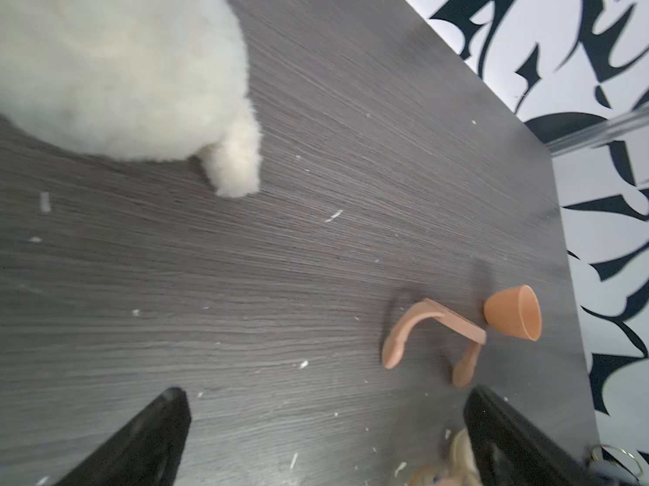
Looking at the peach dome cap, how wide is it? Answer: approx. 6.5 centimetres
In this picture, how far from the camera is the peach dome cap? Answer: approx. 35.2 centimetres
